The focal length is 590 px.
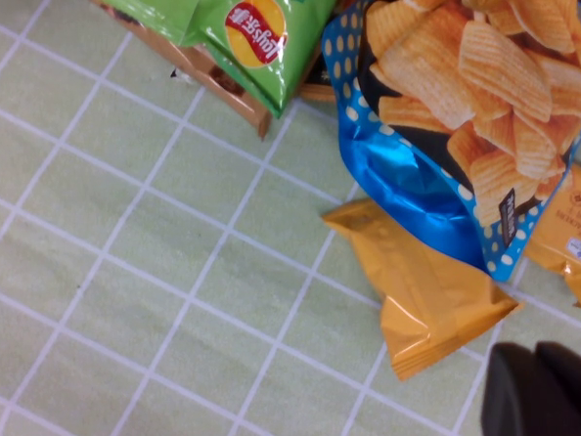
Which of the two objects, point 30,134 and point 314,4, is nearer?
point 314,4

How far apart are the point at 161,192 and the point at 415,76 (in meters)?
0.140

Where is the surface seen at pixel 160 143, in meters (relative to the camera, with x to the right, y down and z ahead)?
(-0.068, -0.039, 0.314)

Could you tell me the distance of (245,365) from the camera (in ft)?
0.957

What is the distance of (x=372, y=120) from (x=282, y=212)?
0.080m

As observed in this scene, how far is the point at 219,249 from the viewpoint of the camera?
0.304m

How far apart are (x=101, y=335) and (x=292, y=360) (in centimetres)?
9.4

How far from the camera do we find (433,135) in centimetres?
24.0

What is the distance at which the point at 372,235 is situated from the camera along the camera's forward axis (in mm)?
291

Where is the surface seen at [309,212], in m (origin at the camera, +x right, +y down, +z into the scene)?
(0.010, -0.003, 0.312)

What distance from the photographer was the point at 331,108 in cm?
32.8

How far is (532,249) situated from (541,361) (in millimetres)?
207

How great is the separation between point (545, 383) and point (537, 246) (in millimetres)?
213

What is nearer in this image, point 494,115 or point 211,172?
point 494,115

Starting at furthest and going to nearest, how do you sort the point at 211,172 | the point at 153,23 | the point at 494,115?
the point at 211,172, the point at 153,23, the point at 494,115

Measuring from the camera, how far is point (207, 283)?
11.78 inches

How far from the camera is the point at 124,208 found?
0.998 ft

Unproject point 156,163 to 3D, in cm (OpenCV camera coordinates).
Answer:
(-7.0, -2.8, 31.1)

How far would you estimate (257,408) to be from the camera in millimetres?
288

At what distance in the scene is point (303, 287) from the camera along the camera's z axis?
0.993 ft

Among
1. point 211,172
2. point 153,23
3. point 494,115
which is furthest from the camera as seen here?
point 211,172

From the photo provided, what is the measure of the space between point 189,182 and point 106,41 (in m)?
0.089

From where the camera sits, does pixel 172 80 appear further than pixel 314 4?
Yes
